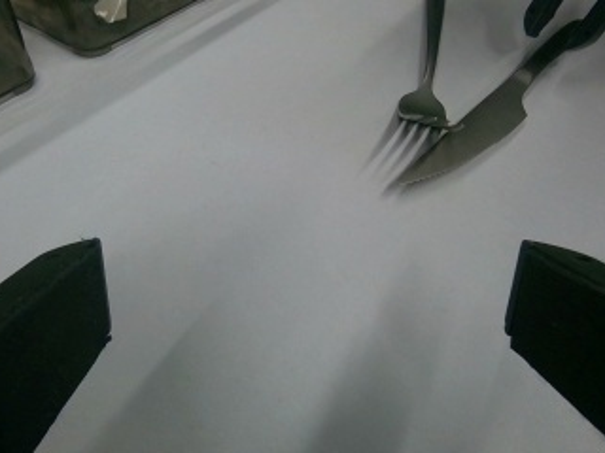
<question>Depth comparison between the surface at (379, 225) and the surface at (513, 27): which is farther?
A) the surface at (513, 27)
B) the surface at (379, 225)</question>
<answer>A</answer>
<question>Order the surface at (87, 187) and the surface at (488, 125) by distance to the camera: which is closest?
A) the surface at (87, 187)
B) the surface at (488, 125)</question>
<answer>A</answer>
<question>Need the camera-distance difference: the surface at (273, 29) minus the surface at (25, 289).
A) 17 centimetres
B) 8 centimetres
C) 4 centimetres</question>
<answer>A</answer>
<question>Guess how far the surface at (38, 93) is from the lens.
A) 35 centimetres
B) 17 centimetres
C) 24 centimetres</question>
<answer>B</answer>
